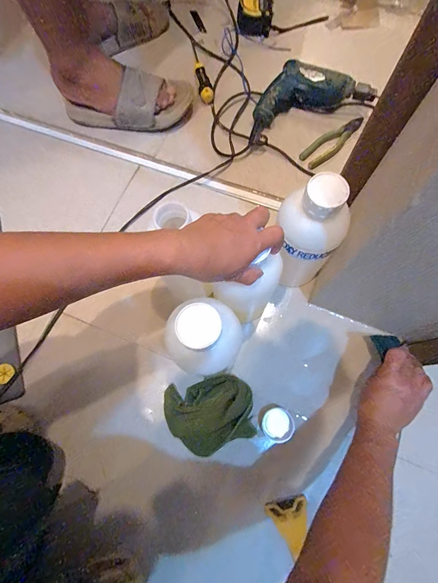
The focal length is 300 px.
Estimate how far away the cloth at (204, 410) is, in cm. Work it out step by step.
Edge pixels: (163, 411), (251, 411)
Physical size across the view ≈ 14.0 cm
Apparent size = 251 - 163 = 88 px
Depth = focal length × physical size / apparent size = 300 × 14.0 / 88 = 47.7 cm
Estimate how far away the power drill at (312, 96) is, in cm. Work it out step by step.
Edge pixels: (249, 135), (377, 91)
Physical size across the view ≈ 29.6 cm
Apparent size = √((377 - 249)² + (135 - 91)²) = 135 px
Depth = focal length × physical size / apparent size = 300 × 29.6 / 135 = 65.8 cm
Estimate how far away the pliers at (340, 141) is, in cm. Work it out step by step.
Edge pixels: (303, 161), (360, 116)
Physical size across the view ≈ 16.0 cm
Apparent size = √((360 - 303)² + (161 - 116)²) = 73 px
Depth = focal length × physical size / apparent size = 300 × 16.0 / 73 = 65.8 cm
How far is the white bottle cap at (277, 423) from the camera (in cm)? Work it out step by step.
Edge pixels: (277, 406), (277, 444)
Physical size across the view ≈ 5.8 cm
Apparent size = 444 - 406 = 38 px
Depth = focal length × physical size / apparent size = 300 × 5.8 / 38 = 45.8 cm
